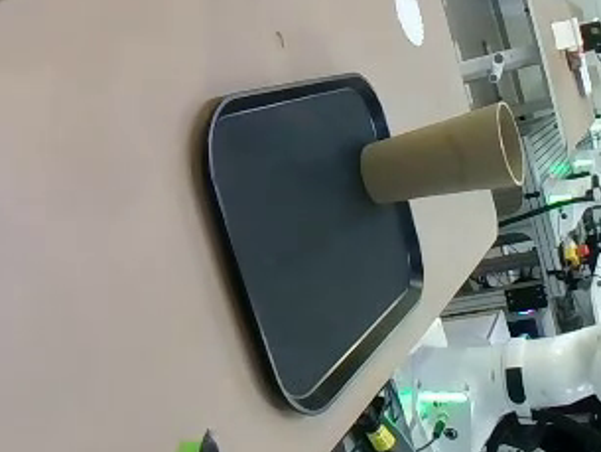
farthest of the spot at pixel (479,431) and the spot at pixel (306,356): The spot at pixel (479,431)
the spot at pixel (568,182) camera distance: 248.6 cm
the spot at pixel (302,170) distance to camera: 64.2 cm
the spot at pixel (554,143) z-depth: 273.9 cm
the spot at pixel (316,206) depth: 64.9 cm
